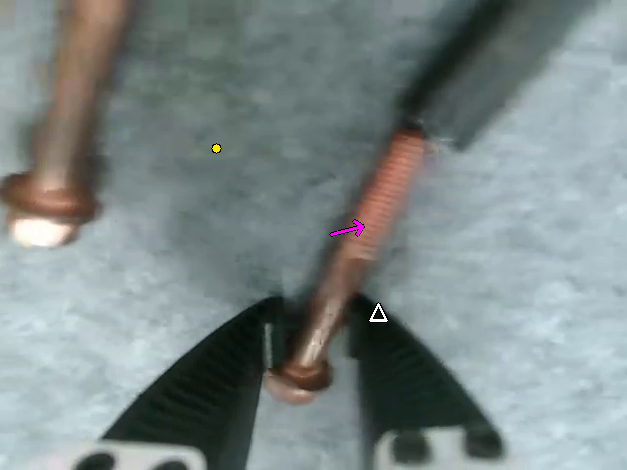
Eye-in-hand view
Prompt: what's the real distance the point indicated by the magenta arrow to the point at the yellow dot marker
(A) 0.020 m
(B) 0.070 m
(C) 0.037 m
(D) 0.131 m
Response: C

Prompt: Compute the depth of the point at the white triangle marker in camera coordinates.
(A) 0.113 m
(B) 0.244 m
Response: A

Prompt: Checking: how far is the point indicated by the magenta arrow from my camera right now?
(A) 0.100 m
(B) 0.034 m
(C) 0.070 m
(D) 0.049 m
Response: A

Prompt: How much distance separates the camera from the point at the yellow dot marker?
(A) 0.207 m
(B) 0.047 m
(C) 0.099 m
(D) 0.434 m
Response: C

